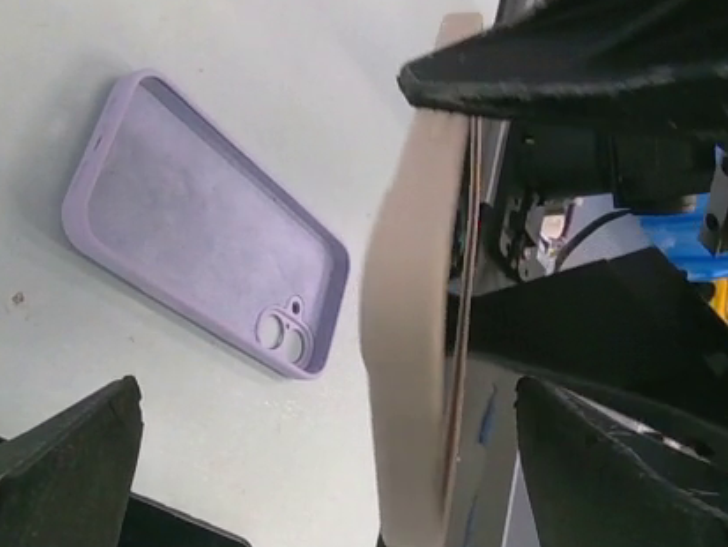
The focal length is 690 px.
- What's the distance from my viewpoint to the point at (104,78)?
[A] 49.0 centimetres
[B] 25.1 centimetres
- [B] 25.1 centimetres
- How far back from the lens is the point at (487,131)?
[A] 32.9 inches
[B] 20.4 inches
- [B] 20.4 inches
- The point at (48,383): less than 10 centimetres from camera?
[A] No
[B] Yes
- [A] No
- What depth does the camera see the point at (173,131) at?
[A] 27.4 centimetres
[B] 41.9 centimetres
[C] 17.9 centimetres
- [A] 27.4 centimetres
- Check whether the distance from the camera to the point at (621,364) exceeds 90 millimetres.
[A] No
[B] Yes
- [B] Yes
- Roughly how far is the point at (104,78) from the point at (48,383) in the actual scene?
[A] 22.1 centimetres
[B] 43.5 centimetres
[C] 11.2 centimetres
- [C] 11.2 centimetres
